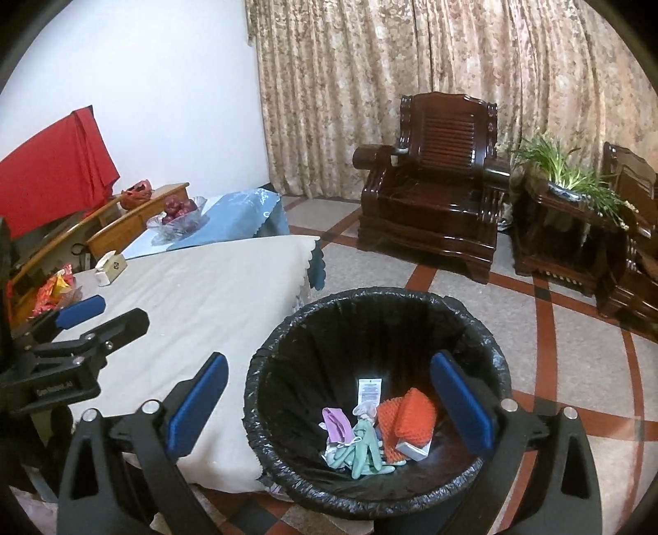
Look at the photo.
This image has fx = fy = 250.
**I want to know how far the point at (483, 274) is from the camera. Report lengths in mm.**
1140 mm

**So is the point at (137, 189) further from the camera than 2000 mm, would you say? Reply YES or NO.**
NO

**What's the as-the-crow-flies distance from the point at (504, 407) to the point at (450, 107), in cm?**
189.7 cm

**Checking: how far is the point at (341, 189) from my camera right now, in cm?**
232.3 cm

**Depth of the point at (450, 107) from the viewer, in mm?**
1284 mm

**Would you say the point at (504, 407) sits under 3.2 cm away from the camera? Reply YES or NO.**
NO

